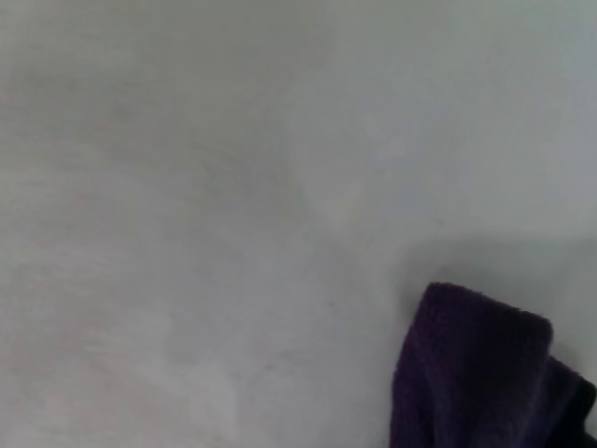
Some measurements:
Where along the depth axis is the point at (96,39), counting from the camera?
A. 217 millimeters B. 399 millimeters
A
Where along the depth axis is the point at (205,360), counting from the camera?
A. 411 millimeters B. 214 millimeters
B
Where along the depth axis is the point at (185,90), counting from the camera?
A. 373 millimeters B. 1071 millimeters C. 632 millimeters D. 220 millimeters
D
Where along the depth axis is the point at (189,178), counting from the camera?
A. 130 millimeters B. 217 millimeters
B
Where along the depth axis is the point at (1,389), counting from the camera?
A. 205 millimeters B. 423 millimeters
A
